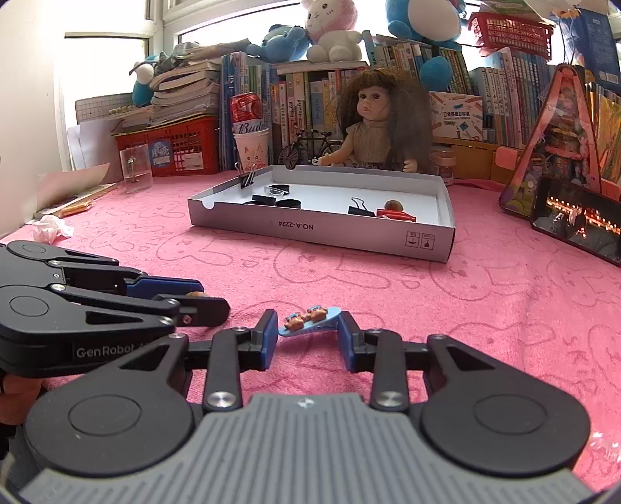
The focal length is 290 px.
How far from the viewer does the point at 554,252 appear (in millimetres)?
250

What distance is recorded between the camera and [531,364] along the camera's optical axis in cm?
12.9

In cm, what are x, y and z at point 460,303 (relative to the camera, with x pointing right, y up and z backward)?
(11.5, -4.2, -19.4)

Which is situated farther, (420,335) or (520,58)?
(520,58)

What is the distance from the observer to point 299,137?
0.631 meters

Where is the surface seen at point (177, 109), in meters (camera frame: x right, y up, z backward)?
(-0.331, 0.351, -0.622)

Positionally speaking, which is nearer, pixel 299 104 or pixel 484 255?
pixel 484 255

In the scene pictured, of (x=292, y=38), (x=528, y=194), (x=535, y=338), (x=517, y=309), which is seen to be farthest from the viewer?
(x=292, y=38)

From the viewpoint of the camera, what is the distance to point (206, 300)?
0.170m

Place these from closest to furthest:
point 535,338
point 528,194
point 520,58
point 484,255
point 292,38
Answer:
point 535,338 → point 484,255 → point 528,194 → point 520,58 → point 292,38

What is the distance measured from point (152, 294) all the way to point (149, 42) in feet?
3.574

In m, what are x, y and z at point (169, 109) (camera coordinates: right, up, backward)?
(-0.359, 0.358, -0.629)

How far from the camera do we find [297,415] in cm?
5.2

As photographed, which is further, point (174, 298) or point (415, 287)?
point (415, 287)

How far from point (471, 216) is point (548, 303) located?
0.205 m

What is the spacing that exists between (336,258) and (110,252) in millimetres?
266

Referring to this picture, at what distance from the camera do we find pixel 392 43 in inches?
20.38

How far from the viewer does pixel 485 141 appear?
0.488m

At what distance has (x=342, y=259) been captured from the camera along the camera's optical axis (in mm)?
264

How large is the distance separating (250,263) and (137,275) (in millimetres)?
109

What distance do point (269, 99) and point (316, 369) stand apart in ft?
2.063

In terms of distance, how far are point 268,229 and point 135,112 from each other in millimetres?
652

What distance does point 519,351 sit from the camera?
141 mm
